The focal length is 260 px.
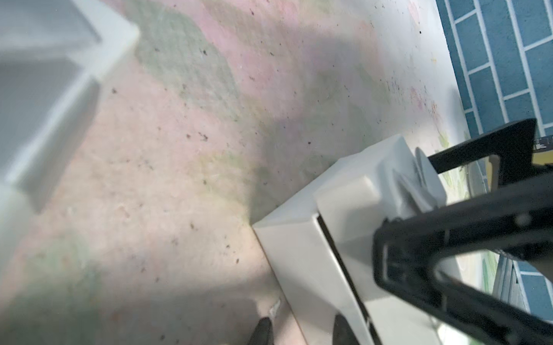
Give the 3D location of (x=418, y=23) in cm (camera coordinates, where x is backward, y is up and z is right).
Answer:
(-31.6, 18.0, 18.4)

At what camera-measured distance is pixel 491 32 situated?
1.344 feet

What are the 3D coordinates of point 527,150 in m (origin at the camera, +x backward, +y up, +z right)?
(-0.110, 0.010, 0.119)

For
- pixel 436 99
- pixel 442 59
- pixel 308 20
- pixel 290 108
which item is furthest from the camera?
pixel 442 59

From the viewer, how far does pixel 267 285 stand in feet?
0.324

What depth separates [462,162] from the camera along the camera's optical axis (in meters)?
0.132

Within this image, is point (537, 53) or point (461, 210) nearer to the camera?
point (461, 210)

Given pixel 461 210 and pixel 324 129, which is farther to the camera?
pixel 324 129

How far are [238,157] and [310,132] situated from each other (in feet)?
0.156

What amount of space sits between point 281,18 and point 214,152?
0.272ft

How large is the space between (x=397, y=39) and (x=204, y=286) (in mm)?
271

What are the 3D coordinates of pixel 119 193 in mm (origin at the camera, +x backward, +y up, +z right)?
(-76, -5, -43)

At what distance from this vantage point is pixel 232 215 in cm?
9.6

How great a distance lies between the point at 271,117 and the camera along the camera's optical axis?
118 mm

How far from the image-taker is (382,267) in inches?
2.80

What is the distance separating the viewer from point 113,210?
0.074 metres

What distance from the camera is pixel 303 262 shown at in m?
0.092

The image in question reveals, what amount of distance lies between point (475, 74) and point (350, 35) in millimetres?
406

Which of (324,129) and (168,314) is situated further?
(324,129)

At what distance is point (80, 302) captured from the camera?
0.066 meters

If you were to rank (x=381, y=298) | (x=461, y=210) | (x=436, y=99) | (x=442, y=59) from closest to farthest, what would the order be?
(x=461, y=210) < (x=381, y=298) < (x=436, y=99) < (x=442, y=59)

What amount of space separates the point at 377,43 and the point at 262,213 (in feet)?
0.609

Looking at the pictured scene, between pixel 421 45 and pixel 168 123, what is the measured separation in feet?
1.106
